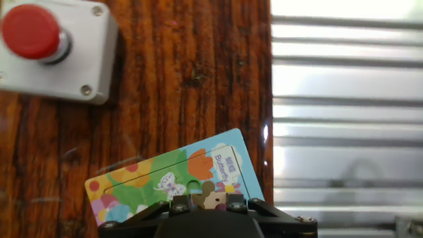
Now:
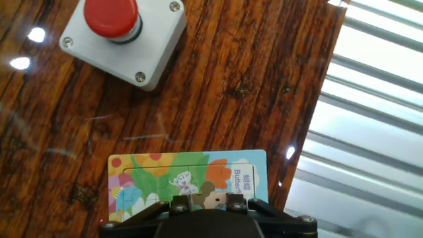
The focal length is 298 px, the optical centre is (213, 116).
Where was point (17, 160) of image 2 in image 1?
out of view
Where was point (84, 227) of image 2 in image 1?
out of view
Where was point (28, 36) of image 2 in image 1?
out of view
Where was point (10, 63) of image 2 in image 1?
out of view
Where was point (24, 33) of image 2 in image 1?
out of view
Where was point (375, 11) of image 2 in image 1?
out of view
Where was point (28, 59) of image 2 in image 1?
out of view
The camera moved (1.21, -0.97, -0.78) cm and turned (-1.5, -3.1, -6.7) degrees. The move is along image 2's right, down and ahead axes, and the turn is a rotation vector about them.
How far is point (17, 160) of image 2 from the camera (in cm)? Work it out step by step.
Same point in image 1: out of view, so can't triangulate
Depth ≈ 28.0 cm
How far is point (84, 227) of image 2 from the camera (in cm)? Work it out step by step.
Same point in image 1: out of view, so can't triangulate
Depth ≈ 28.0 cm
